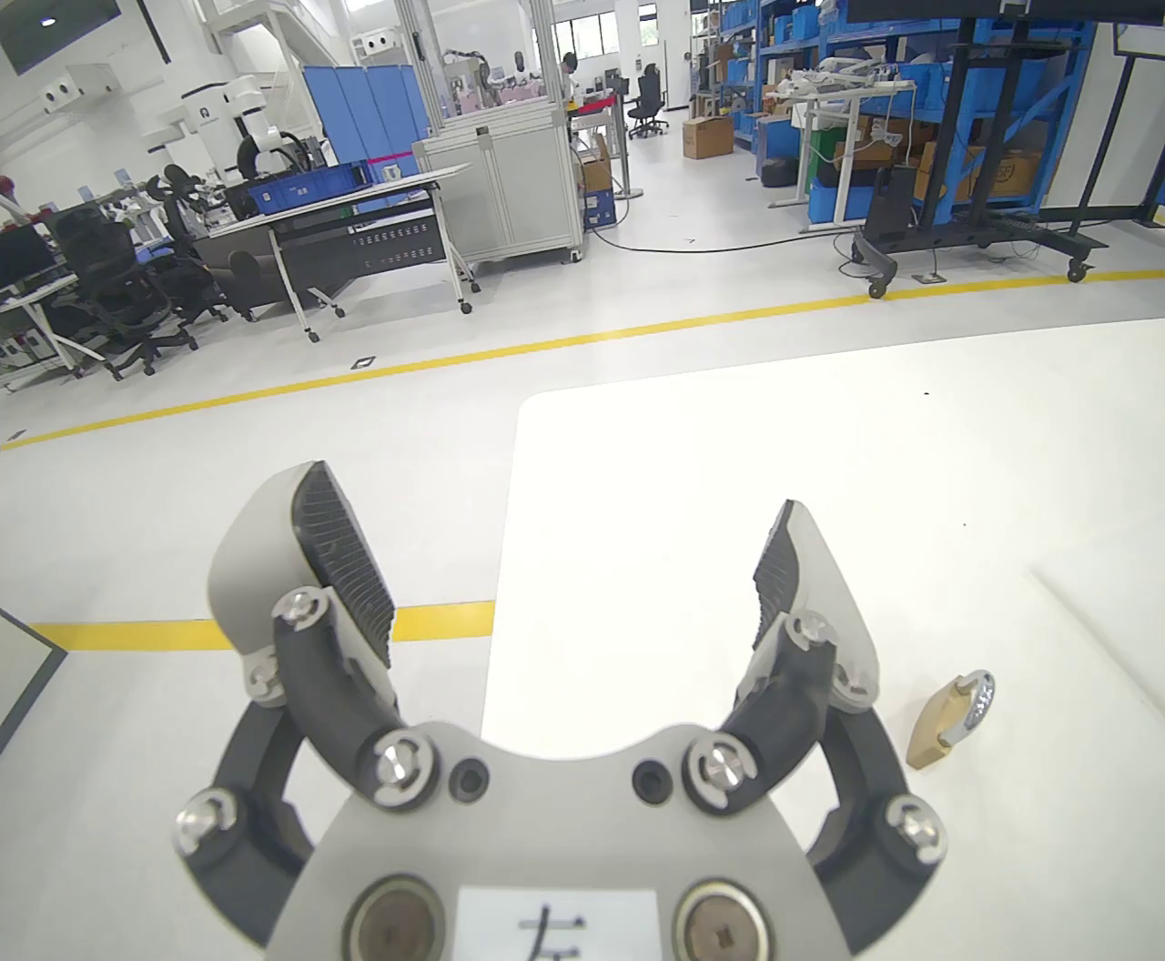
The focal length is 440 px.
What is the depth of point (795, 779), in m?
0.221
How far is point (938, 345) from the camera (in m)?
0.456
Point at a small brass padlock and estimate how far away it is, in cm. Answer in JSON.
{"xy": [960, 705], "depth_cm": 20.4}
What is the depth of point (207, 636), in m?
1.253
